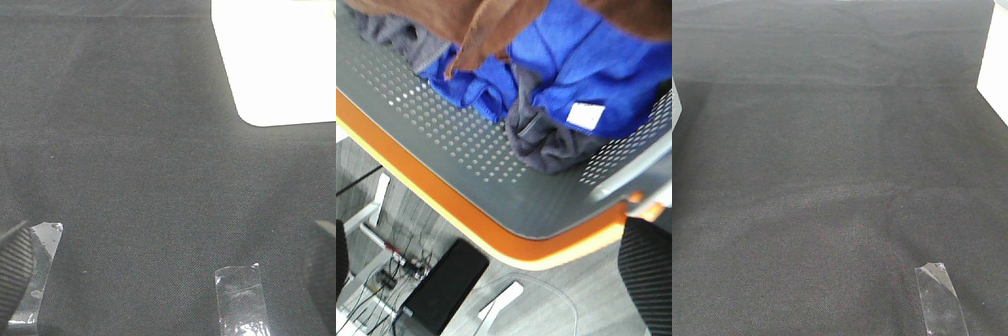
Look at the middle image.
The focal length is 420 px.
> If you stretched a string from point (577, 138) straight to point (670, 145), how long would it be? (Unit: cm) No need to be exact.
~11 centimeters
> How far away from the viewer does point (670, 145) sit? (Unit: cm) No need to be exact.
That's 24 centimeters.
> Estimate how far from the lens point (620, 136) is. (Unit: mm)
It's roughly 313 millimeters from the lens.
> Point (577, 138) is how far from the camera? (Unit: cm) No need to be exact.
I'd say 34 centimeters.
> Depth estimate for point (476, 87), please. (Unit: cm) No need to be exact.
It's 38 centimeters away.
